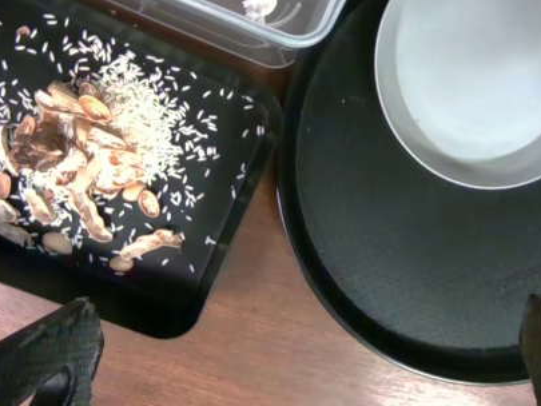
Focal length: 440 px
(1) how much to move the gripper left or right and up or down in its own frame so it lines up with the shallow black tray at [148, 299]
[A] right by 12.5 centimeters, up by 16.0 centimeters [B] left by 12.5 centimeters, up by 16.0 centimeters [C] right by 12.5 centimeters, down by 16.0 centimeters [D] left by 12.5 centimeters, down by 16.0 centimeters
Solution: [D]
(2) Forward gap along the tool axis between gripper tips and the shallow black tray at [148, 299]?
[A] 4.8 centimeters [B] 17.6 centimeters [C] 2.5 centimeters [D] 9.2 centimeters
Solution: [B]
